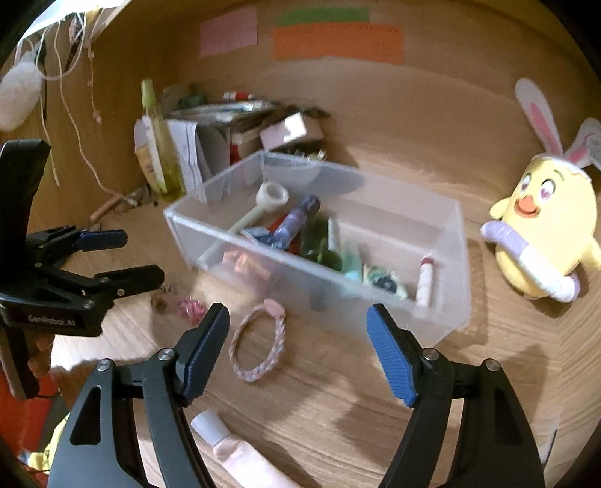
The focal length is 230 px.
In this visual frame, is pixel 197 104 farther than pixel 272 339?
Yes

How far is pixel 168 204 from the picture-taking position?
35.6 cm

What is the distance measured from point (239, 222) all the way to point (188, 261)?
7.7cm

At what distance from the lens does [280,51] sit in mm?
276

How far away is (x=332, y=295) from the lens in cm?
14.8

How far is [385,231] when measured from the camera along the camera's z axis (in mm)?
275

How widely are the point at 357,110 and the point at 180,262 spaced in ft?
1.066

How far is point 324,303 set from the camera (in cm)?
16.1

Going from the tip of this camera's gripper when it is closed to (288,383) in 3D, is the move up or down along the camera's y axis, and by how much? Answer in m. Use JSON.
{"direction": "down", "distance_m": 0.065}

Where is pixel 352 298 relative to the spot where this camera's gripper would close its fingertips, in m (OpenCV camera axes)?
(0.034, -0.006, 0.012)

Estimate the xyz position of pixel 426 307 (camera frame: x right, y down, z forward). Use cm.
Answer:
(7.6, 3.4, 11.8)

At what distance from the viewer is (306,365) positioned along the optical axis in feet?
0.546

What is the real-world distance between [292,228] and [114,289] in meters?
0.177

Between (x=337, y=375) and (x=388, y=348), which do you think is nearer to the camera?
(x=388, y=348)

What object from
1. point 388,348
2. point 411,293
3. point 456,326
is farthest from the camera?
point 411,293

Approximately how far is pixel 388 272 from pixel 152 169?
39.6 centimetres

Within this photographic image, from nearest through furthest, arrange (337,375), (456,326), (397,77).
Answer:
(456,326)
(337,375)
(397,77)

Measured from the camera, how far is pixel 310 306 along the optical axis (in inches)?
6.87

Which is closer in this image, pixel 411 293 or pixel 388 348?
pixel 388 348

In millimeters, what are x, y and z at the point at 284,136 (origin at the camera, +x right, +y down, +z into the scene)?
(-16, -161, 301)

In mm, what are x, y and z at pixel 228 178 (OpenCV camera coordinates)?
(-77, -83, 252)

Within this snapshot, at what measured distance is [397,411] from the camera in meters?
0.131

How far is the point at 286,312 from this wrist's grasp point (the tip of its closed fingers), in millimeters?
78

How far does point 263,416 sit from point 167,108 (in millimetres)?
482

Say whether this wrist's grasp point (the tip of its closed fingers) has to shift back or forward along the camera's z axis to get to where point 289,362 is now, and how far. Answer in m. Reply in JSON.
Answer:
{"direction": "forward", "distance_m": 0.039}

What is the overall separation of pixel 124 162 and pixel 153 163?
133 mm

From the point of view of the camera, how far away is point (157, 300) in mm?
208
